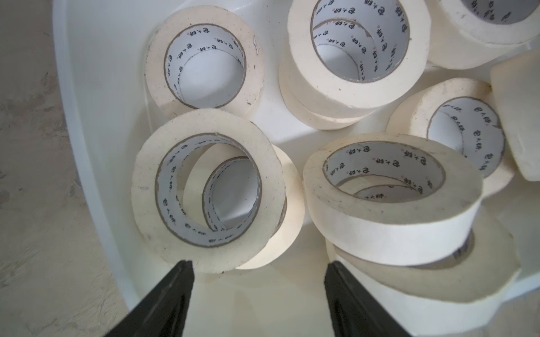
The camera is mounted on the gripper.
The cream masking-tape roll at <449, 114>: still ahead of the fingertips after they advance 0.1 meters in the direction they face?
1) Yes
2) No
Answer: 1)
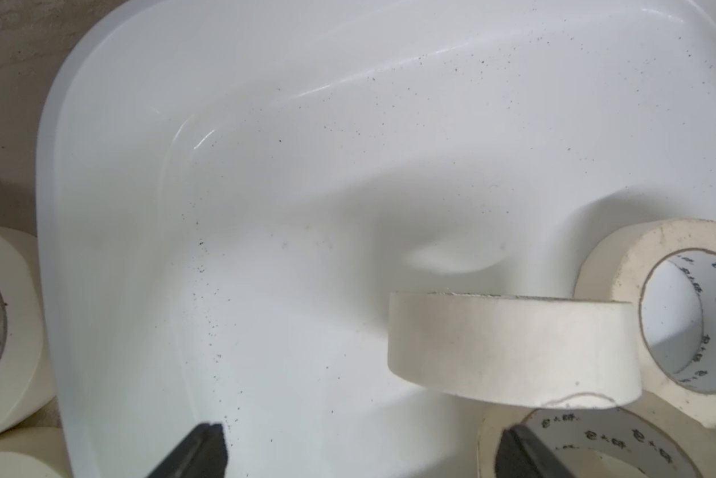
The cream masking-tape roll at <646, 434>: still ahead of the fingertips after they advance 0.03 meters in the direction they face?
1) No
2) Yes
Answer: 2)
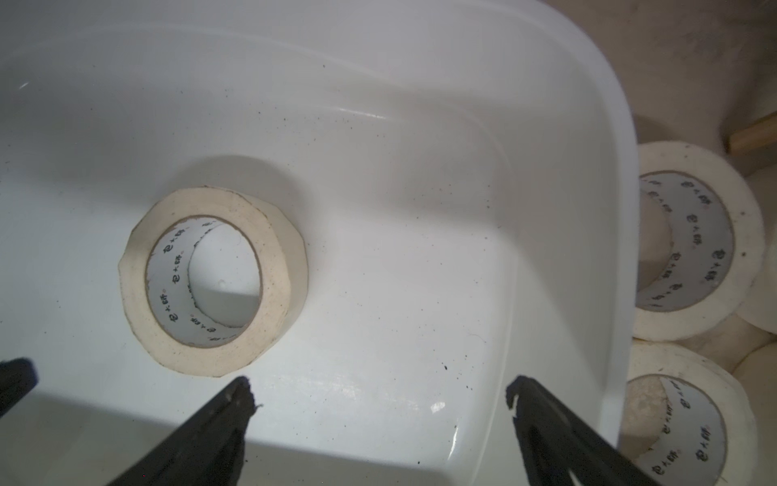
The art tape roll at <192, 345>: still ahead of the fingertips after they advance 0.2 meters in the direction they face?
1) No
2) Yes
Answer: 1)
